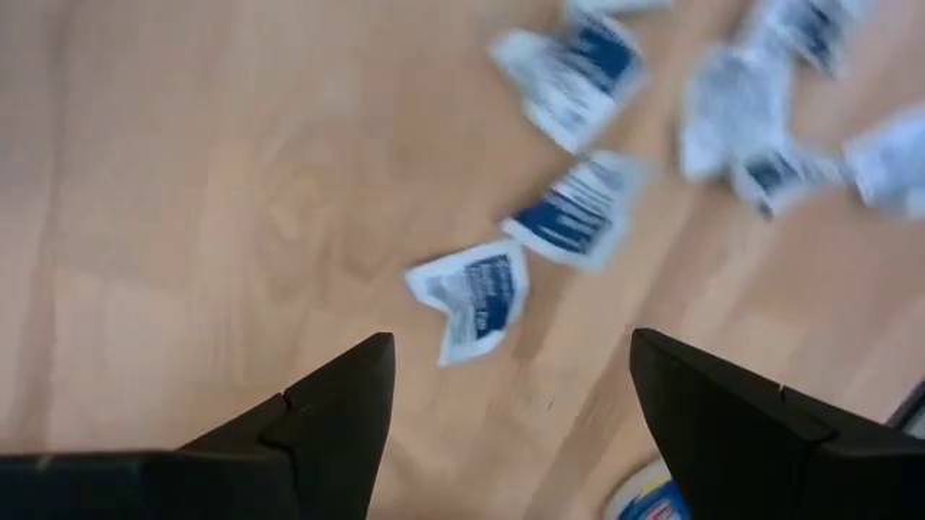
Question: After a top-bottom mirror of this image, would the white paper packet @ (885, 153) sit in the left or right half?
Answer: Right

Question: To shift a zoomed-in viewing window from the small white packet @ (470, 283) over to the white paper packet @ (885, 153), would the window move left or right?
Answer: Right

